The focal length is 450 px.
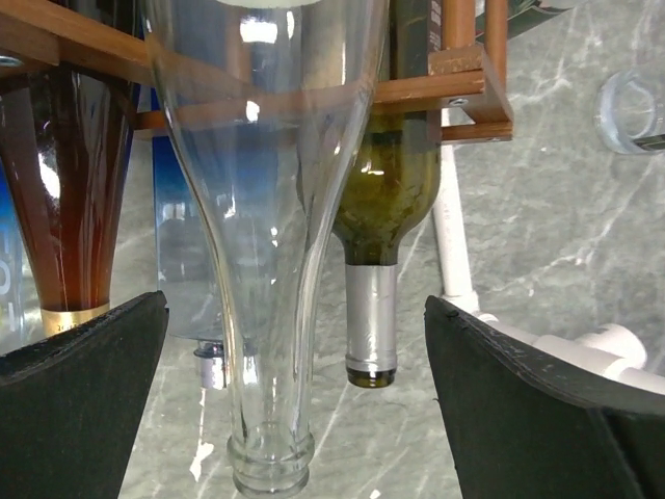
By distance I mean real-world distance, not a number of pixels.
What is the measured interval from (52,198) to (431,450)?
1.361 ft

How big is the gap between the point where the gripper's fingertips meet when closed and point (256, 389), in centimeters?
3.6

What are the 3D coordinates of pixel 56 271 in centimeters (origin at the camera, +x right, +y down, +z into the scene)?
(-12.5, 1.0, 19.6)

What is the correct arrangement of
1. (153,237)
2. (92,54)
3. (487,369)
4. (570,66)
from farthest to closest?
(570,66)
(153,237)
(92,54)
(487,369)

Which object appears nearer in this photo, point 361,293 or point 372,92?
point 372,92

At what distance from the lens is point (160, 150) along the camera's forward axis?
0.292 metres

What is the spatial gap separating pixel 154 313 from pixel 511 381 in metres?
0.103

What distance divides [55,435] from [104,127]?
15.2 centimetres

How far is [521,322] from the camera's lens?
19.26 inches

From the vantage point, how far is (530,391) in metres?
0.080

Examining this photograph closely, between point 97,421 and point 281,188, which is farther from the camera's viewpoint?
point 281,188

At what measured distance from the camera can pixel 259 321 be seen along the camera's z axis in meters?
0.154

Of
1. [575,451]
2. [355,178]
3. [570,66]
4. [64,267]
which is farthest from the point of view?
[570,66]

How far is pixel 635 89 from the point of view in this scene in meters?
0.488

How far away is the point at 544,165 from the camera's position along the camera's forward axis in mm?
488

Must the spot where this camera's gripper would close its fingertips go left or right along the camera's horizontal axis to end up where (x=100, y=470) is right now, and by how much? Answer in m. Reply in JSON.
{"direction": "left", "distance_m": 0.042}

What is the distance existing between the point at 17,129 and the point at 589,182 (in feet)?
1.763

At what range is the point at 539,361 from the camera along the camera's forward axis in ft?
0.309

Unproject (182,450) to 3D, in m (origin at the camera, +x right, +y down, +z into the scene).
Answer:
(-0.125, 0.167, 0.364)

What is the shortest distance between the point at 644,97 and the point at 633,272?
0.667ft

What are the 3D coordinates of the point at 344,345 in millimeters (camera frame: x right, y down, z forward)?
(10, 88, 413)

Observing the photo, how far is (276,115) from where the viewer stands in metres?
0.137

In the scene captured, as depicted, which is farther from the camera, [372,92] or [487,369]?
[372,92]

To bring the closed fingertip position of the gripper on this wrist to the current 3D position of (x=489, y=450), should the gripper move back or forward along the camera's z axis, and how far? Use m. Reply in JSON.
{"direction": "back", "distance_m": 0.052}

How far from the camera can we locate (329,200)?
15.3 centimetres

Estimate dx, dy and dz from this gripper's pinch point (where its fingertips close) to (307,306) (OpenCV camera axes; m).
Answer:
(0.004, 0.001, 0.009)

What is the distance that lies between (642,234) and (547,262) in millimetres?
153
